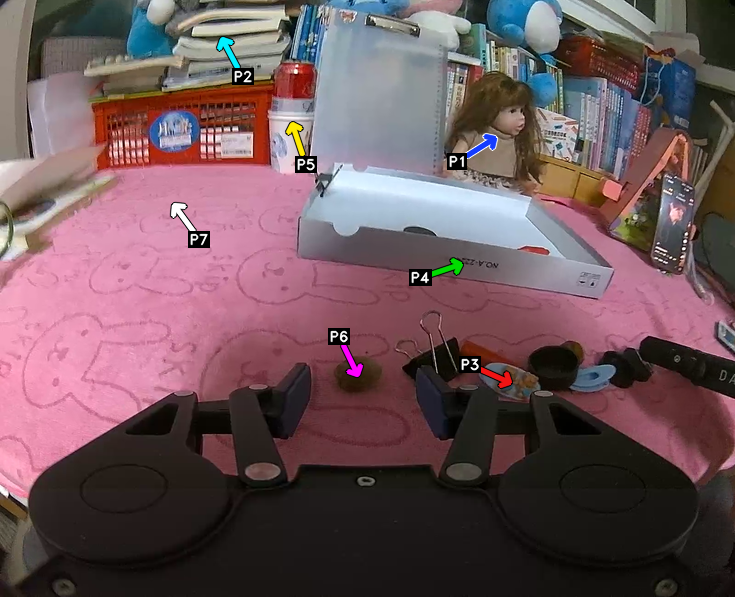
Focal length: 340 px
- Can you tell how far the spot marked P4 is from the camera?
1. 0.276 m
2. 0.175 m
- 1
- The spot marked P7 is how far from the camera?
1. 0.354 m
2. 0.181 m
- 1
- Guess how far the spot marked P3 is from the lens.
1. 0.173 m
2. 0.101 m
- 1
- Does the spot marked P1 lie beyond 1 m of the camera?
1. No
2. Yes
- 1
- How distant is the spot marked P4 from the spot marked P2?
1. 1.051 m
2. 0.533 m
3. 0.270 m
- 2
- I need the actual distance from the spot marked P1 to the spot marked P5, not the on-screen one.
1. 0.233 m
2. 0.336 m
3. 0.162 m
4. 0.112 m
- 2
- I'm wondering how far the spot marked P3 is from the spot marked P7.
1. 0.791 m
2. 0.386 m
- 2
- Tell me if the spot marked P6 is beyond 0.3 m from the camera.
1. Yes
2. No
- 2
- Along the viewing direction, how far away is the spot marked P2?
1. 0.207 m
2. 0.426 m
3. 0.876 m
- 2
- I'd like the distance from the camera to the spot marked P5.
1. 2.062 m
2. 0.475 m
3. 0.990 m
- 2
